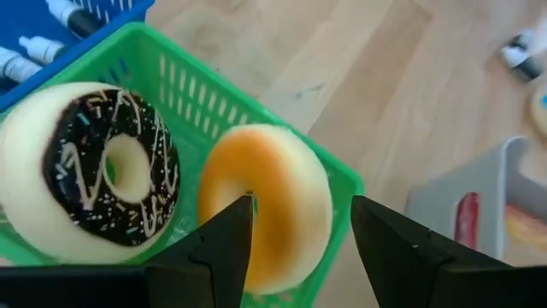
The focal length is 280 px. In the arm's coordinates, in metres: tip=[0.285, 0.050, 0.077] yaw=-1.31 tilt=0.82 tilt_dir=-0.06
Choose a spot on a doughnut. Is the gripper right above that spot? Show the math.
Doughnut: at (262, 162)
Spot straight below the gripper: (301, 205)
Error right in the image ≈ -0.015 m
Error up in the image ≈ 0.018 m
Image right, in the arm's axes = (cos(yaw), sin(yaw)) = (cos(-1.31), sin(-1.31)) = (0.258, -0.966)
Image up, in the arm's axes = (-sin(yaw), cos(yaw)) = (0.966, 0.258)
Move = error right × image right + error up × image up = -0.015 × (0.258, -0.966) + 0.018 × (0.966, 0.258) = (0.014, 0.019) m
Target = tip + move = (0.285, 0.050) + (0.014, 0.019) = (0.299, 0.069) m
Length of the move = √(0.014² + 0.019²) = 0.024 m
Lined up (within 0.02 m)? 0.024 ≥ 0.02, so no
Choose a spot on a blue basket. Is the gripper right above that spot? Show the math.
Blue basket: at (27, 20)
Spot straight below the gripper: (301, 205)
Error right in the image ≈ -0.159 m
Error up in the image ≈ 0.129 m
Image right, in the arm's axes = (cos(yaw), sin(yaw)) = (cos(-1.31), sin(-1.31)) = (0.258, -0.966)
Image up, in the arm's axes = (-sin(yaw), cos(yaw)) = (0.966, 0.258)
Move = error right × image right + error up × image up = -0.159 × (0.258, -0.966) + 0.129 × (0.966, 0.258) = (0.084, 0.187) m
Target = tip + move = (0.285, 0.050) + (0.084, 0.187) = (0.369, 0.237) m
Length of the move = √(0.084² + 0.187²) = 0.205 m
Lined up (within 0.02 m)? 0.205 ≥ 0.02, so no
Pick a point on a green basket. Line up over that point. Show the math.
Green basket: at (138, 61)
Spot straight below the gripper: (301, 205)
Error right in the image ≈ -0.080 m
Error up in the image ≈ 0.085 m
Image right, in the arm's axes = (cos(yaw), sin(yaw)) = (cos(-1.31), sin(-1.31)) = (0.258, -0.966)
Image up, in the arm's axes = (-sin(yaw), cos(yaw)) = (0.966, 0.258)
Move = error right × image right + error up × image up = -0.080 × (0.258, -0.966) + 0.085 × (0.966, 0.258) = (0.061, 0.099) m
Target = tip + move = (0.285, 0.050) + (0.061, 0.099) = (0.346, 0.149) m
Length of the move = √(0.061² + 0.099²) = 0.116 m
Already lined up (within 0.02 m)? 0.116 ≥ 0.02, so no
